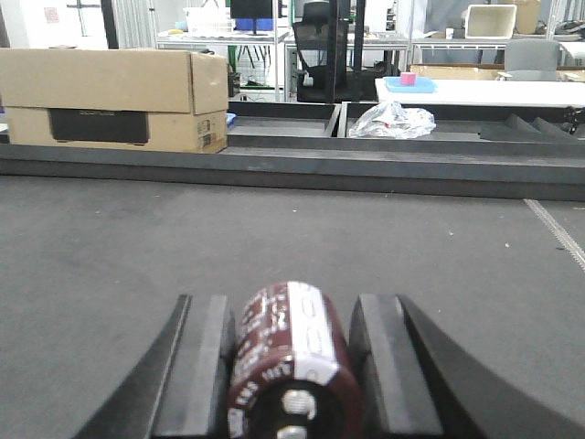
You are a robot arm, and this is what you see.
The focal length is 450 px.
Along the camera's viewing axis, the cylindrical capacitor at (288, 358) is 0.088 meters out.
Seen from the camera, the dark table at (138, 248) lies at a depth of 0.780 meters.
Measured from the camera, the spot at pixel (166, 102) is 0.940 meters away.
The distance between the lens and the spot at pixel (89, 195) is 0.990 meters.
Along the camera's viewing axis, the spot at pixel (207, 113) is 1.065 meters out.
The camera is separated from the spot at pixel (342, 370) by 0.089 meters.
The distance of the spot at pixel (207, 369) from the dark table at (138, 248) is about 0.739 meters.
